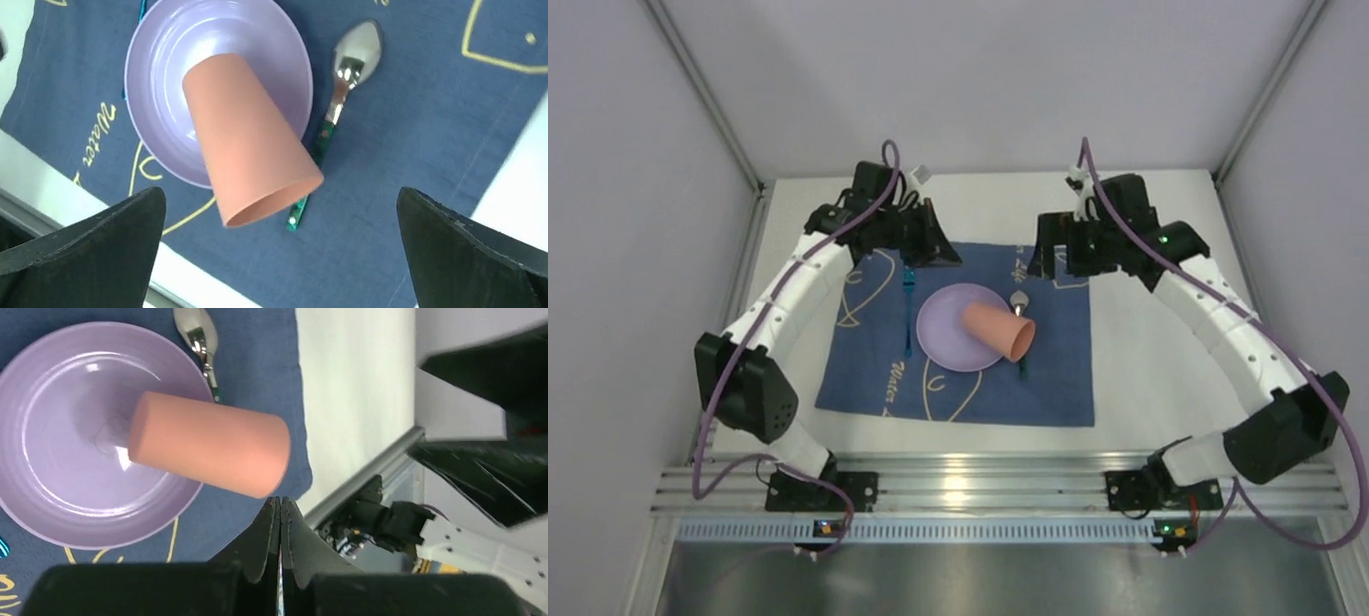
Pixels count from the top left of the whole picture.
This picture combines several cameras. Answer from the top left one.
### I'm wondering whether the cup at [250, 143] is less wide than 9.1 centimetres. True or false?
true

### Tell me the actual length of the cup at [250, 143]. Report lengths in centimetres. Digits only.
14.0

